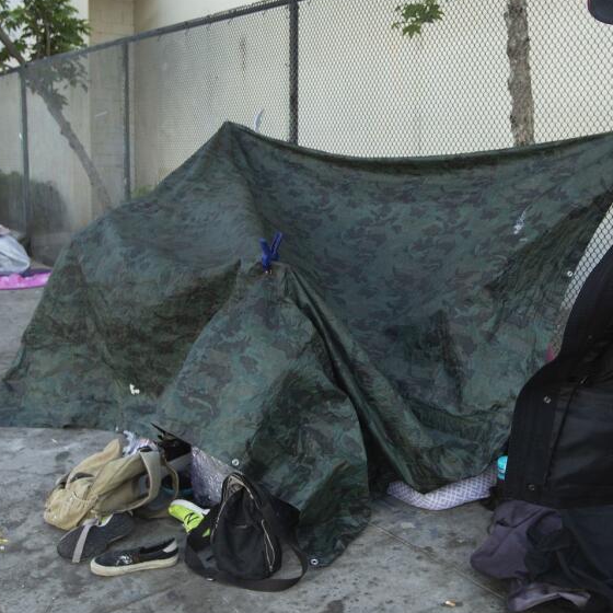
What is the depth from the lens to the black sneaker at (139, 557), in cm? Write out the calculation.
Edges: (89, 569), (179, 551)
Physical span across the line of sight ≈ 33.8 cm
Span in the image = √((179 − 89)² + (569 − 551)²) = 92 px
Focal length ≈ 800 px
Distance from the camera = focal length × physical span / span in the image = 800 × 33.8 / 92 = 293.9 cm
